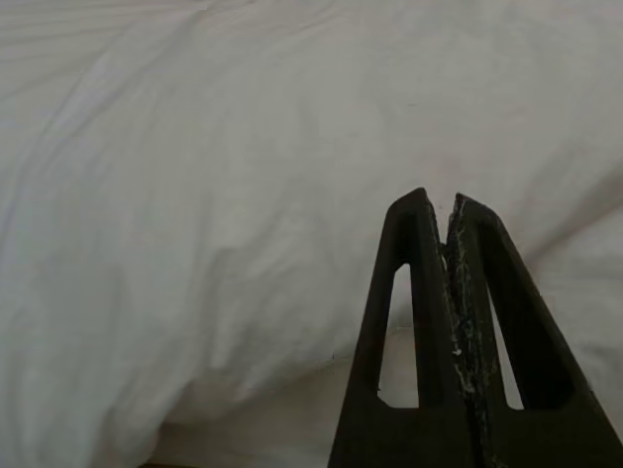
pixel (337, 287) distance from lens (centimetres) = 36.9
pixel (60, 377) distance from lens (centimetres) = 40.7
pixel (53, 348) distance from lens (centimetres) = 40.7
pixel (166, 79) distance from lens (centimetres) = 45.3
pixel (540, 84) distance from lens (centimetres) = 37.6
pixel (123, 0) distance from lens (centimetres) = 78.8
